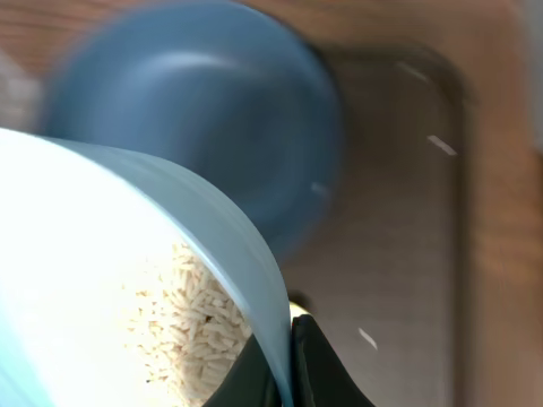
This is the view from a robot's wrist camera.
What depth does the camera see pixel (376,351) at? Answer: Pixel (376,351) lies at roughly 25.4 cm from the camera.
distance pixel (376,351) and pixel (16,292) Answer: The real-world distance between pixel (376,351) and pixel (16,292) is approximately 21.7 cm.
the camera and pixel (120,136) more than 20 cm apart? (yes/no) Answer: Yes.
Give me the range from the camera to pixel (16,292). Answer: In camera coordinates, pixel (16,292) has a depth of 12.4 cm.
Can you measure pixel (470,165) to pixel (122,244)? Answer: The estimated distance from pixel (122,244) to pixel (470,165) is 25.4 cm.
